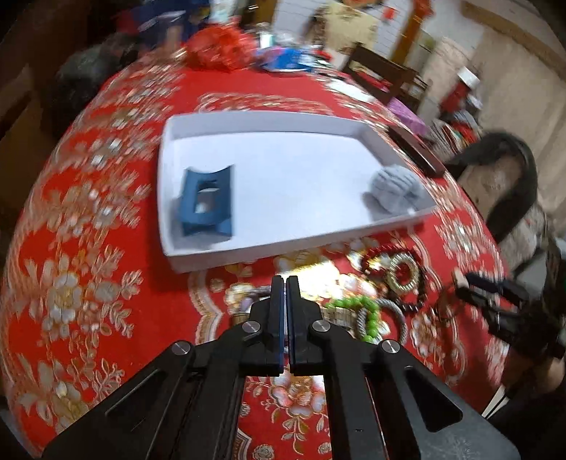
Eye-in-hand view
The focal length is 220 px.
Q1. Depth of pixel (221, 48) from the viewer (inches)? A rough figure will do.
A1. 17 inches

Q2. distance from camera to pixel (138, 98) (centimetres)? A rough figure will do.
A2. 33 centimetres

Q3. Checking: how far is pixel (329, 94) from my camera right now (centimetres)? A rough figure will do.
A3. 51 centimetres

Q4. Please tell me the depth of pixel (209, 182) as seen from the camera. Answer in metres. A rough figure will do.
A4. 0.20 metres

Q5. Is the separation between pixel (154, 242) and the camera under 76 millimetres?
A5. Nope

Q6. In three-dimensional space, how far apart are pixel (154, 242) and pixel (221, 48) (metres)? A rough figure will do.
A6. 0.56 metres

